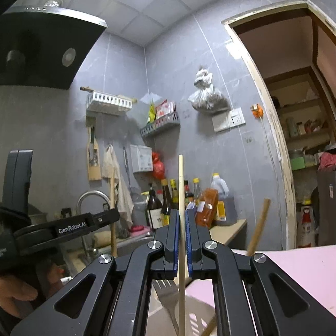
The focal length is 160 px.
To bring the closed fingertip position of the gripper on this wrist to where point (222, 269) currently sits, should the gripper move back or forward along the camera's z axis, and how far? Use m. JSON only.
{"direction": "back", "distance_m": 0.069}

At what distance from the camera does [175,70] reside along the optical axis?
0.962 m

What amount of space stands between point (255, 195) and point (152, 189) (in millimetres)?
528

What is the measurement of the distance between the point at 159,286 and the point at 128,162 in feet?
2.720

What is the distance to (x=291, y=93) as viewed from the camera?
138.7 cm

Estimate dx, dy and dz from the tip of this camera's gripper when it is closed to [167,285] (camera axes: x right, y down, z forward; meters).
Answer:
(-0.013, 0.078, 0.001)

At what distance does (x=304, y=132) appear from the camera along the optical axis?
1325mm

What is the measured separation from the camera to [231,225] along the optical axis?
643mm

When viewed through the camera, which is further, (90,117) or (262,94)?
(90,117)

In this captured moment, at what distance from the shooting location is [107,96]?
739 mm

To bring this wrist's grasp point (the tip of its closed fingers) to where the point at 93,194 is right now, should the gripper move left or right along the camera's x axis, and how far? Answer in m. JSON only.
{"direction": "left", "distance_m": 0.292}

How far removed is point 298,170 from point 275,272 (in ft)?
6.383

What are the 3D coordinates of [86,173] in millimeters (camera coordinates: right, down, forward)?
(-405, 26, 715)

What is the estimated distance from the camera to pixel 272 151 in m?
0.603

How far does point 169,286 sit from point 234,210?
2.065 ft

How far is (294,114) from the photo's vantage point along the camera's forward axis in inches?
55.38

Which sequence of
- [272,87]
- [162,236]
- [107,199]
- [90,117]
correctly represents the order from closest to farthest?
[162,236], [107,199], [90,117], [272,87]

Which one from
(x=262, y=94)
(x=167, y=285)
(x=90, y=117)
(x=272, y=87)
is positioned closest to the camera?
(x=167, y=285)

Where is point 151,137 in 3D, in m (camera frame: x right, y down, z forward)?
(-0.116, -0.208, 1.085)

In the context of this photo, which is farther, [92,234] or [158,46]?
[158,46]

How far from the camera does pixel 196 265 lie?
69 mm

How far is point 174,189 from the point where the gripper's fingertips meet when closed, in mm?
793

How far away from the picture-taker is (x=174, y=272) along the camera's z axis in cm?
6.7

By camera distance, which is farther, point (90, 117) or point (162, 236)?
point (90, 117)

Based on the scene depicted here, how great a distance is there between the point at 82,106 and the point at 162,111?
486 millimetres

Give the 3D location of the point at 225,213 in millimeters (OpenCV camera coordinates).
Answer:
(253, 202, 657)

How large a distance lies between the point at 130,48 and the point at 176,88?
68.3 centimetres
